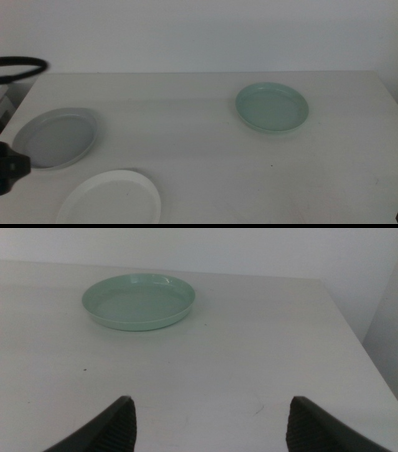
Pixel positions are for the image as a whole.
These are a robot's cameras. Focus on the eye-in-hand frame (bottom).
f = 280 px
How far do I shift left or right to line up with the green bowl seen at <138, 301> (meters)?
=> 0.113 m left
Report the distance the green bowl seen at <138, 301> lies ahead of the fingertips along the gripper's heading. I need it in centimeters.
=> 37.9 cm
